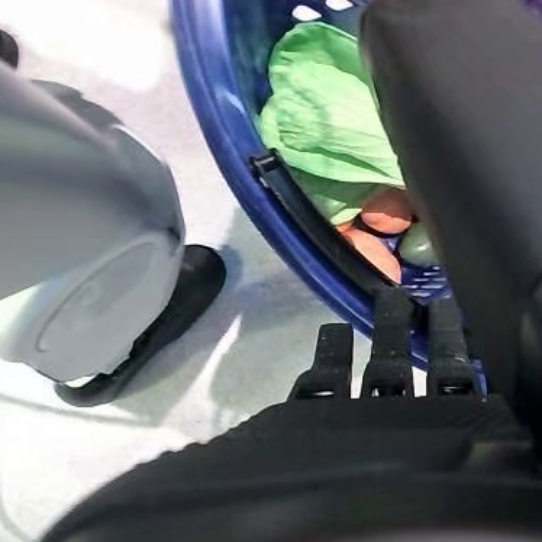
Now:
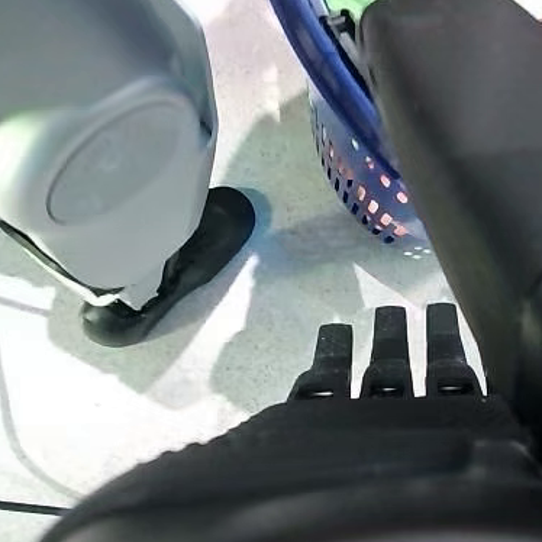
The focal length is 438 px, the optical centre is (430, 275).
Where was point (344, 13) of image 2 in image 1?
[274, 150]
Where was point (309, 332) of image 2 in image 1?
[282, 381]
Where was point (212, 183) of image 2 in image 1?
[184, 241]
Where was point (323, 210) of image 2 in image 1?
hidden
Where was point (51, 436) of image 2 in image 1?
[27, 493]
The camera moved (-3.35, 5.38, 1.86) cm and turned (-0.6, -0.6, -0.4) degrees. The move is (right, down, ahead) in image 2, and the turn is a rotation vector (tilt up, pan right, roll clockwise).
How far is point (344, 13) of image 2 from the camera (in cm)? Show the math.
In image 1: (274, 150)
Lens distortion: small
Corrected for the turn = (274, 150) rotated by (0.6, 0.6, 0.4) degrees = (280, 144)
Shift in y = 144 - 13 = 131 px
Pixels from centre = 144 - 275 = -131 px
Depth = (focal length * move down - pixels from centre * move ahead) / shift = (438 * 5.38 - (-131) * 1.86) / 131 = (2356.44 - (-243.66)) / 131 = 2600.1 / 131 = 19.8 cm
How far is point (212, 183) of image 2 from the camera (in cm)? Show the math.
In image 1: (184, 241)
Lens distortion: small
Corrected for the turn = (184, 241) rotated by (0.6, 0.6, 0.4) degrees = (190, 235)
Shift in y = 235 - 183 = 52 px
Pixels from centre = 235 - 275 = -40 px
Depth = (focal length * move down - pixels from centre * move ahead) / shift = (438 * 5.38 - (-40) * 1.86) / 52 = (2356.44 - (-74.4)) / 52 = 2430.84 / 52 = 46.7 cm
